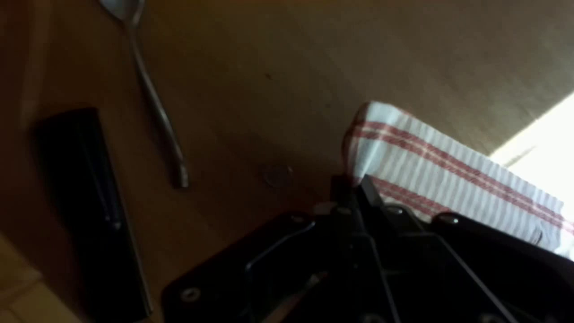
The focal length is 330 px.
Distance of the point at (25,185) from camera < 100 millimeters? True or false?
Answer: False
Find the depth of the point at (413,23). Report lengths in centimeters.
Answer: 24.5 centimeters
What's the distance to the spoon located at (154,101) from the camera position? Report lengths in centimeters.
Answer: 29.4 centimeters
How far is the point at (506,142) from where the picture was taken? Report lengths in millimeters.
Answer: 248 millimeters
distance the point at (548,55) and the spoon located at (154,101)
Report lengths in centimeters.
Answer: 31.1 centimeters
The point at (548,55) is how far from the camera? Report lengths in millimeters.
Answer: 233 millimeters
